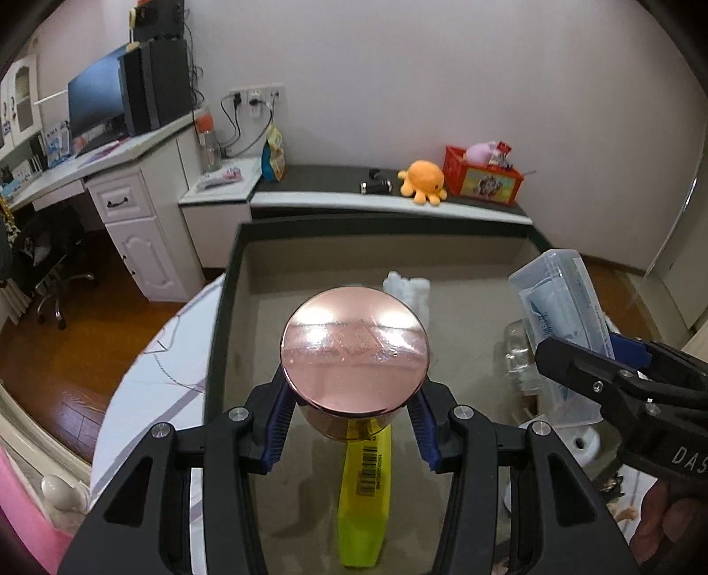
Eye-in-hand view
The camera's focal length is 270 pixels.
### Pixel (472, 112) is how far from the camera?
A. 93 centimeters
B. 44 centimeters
A

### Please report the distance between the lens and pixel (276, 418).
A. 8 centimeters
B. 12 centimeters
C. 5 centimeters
A

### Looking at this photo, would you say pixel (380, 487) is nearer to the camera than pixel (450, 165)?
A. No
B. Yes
B

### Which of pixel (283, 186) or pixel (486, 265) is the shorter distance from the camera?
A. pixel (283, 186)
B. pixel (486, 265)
B

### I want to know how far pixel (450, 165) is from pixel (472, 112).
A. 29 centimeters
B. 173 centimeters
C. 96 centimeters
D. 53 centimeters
A

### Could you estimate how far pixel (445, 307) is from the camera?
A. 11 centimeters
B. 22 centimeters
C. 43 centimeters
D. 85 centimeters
B

